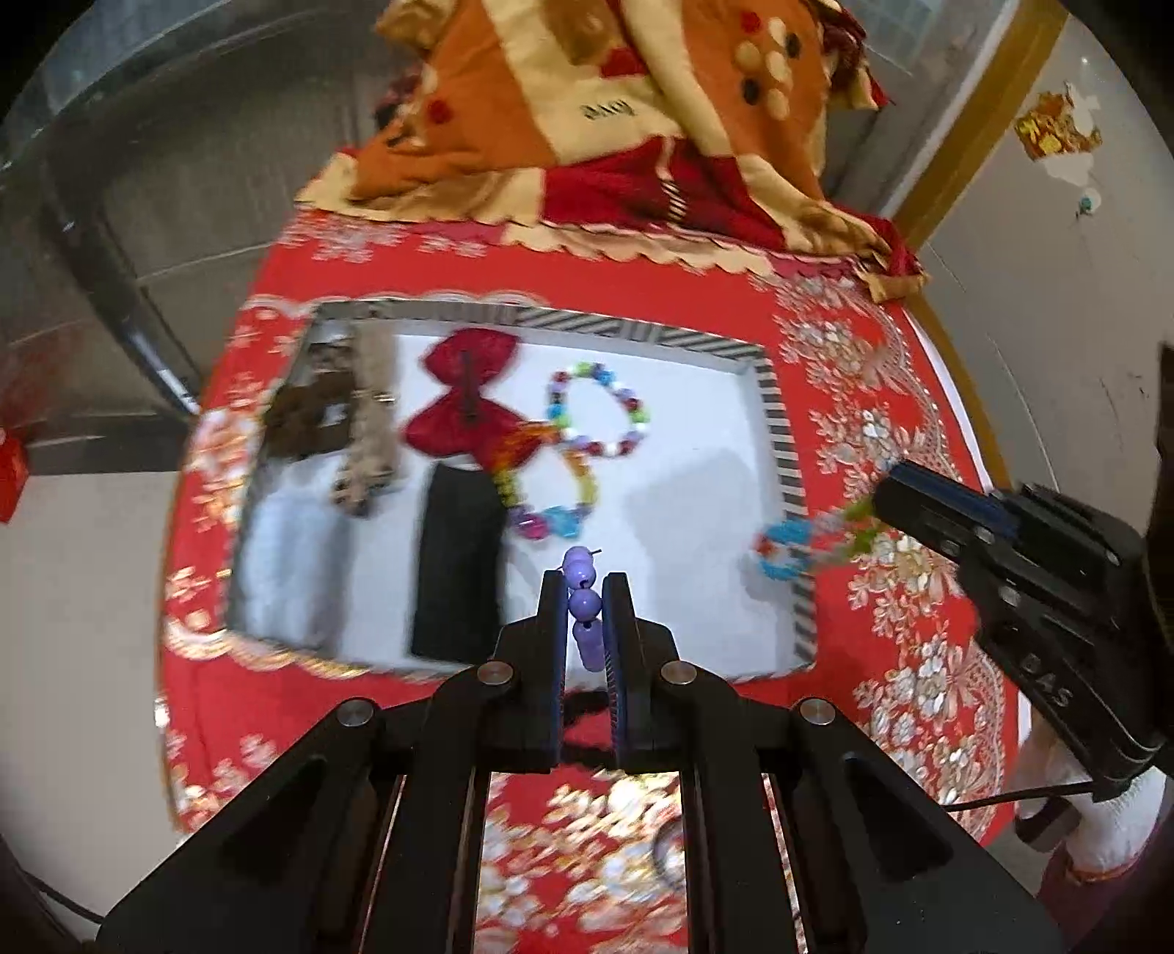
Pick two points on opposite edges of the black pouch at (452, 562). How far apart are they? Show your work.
Actual size ≈ 4.4 cm
Edge pixels: (417, 560), (502, 567)
Apparent size = √((502 - 417)² + (567 - 560)²) = 85 px
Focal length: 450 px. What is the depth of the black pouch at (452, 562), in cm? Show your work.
Distance = focal length · actual size / apparent size = 450 · 4.4 / 85 = 23.3 cm
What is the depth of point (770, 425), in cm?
29.6
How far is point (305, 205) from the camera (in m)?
0.342
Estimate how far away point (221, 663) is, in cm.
19.1
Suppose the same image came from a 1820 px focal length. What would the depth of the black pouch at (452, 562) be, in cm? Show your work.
Distance = focal length · actual size / apparent size = 1820 · 4.4 / 85 = 94.2 cm
